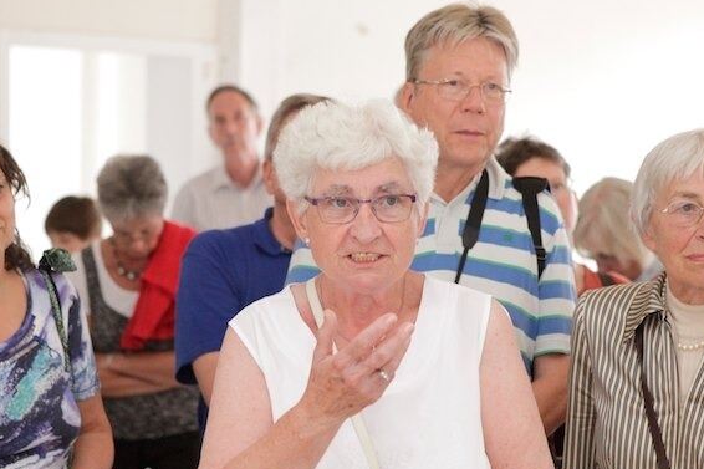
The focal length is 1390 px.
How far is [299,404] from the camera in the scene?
2.19 m

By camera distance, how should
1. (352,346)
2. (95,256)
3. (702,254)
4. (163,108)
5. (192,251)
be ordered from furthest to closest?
(163,108)
(95,256)
(192,251)
(702,254)
(352,346)

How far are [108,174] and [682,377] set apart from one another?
2.52 metres

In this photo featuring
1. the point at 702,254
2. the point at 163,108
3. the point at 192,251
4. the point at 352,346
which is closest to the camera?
the point at 352,346

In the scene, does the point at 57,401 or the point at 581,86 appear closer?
the point at 57,401

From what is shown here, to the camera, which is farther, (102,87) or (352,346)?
(102,87)

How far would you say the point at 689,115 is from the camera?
11231mm

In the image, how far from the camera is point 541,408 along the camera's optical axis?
10.5ft

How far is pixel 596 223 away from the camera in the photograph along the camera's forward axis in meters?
5.09

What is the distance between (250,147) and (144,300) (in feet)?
9.64

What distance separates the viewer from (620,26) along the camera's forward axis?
11.0m

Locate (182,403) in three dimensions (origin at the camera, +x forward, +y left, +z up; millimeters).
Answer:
(4461, 544, -542)

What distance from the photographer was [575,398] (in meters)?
3.14

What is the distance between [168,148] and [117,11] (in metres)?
0.99

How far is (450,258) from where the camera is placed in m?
3.18

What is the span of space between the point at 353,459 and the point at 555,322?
97 centimetres

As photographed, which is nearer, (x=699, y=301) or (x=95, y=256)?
(x=699, y=301)

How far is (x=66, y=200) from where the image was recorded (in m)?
6.53

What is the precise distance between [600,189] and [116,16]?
469cm

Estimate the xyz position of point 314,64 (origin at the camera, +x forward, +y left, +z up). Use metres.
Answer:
(9.67, 0.26, 1.17)

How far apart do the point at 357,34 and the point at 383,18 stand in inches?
9.8

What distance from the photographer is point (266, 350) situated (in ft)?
8.10

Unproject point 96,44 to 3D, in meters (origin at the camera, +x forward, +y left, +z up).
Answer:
(8.93, 1.61, 1.20)
